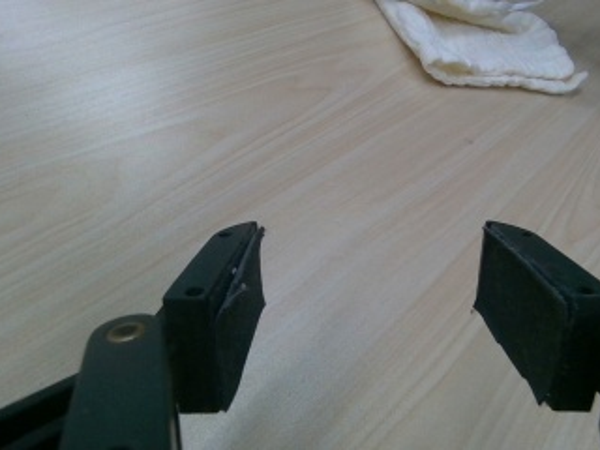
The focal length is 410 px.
Q1. Range to the cloth located at (488, 44)? No need to be exact.
A1. around 33cm

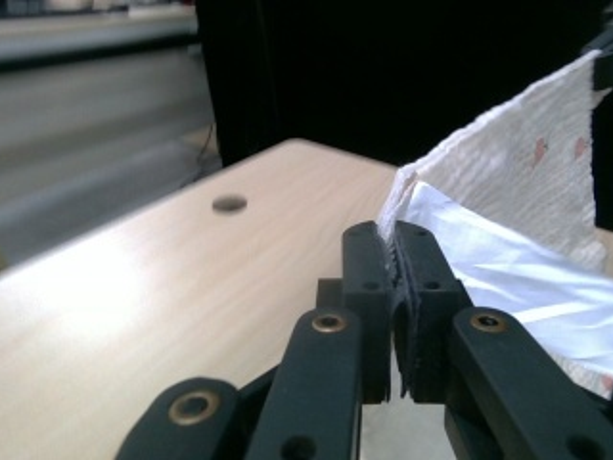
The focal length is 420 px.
Q2. Range to the spot at pixel (192, 347)? No need to be exact.
A2. around 39cm

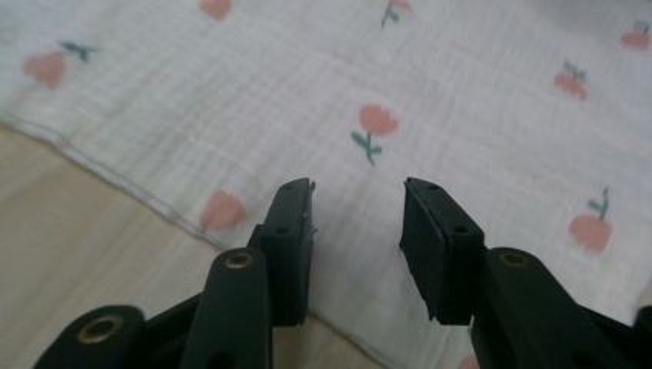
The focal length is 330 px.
Q3. Range to the cloth located at (462, 93)? No need to be exact.
A3. around 17cm

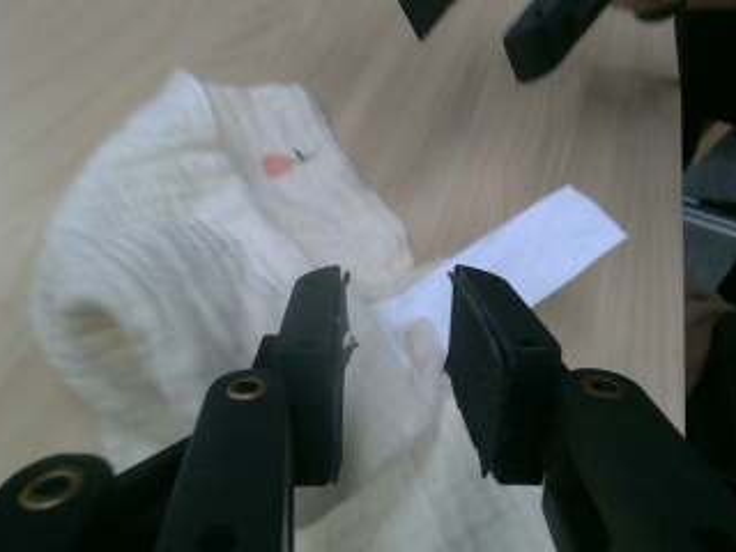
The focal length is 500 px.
Q4. Range to the spot at pixel (194, 90)? No need to be exact.
A4. around 20cm

